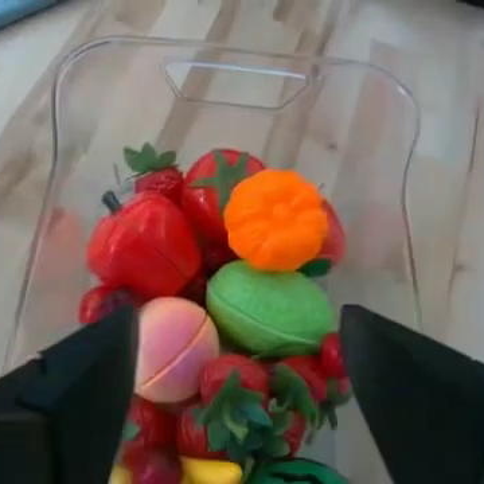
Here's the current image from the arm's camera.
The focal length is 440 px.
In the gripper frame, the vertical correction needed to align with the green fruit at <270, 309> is 0.048 m down.
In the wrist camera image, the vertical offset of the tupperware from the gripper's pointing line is 0.037 m up.
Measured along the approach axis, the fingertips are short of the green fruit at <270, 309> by 0.096 m.
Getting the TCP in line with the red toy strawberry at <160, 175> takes 0.035 m left and 0.006 m up.
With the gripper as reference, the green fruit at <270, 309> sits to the right.
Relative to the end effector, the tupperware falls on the right.
